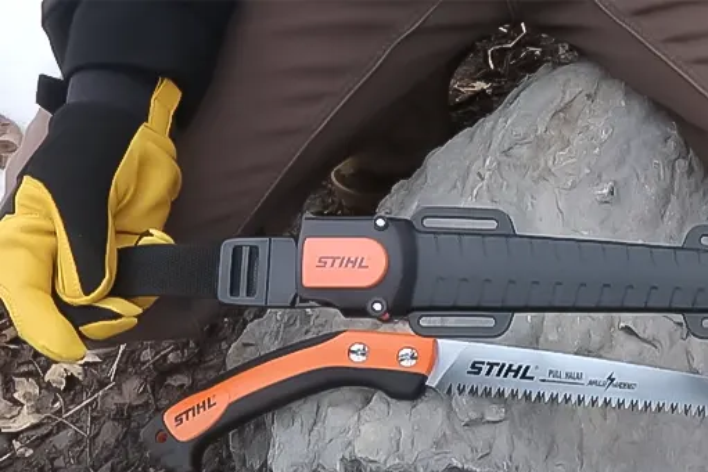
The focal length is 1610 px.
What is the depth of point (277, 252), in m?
1.004
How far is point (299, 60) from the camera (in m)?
1.193
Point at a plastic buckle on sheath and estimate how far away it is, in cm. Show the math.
Location: (258, 271)
Edges: (218, 277), (297, 267)
Span in the image = √((297 - 218)² + (277 - 267)²) = 80 px
Real span ≈ 5.0 cm
Distance = focal length · real span / span in the image = 1610 · 5.0 / 80 = 100.6 cm
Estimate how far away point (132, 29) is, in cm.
111.2
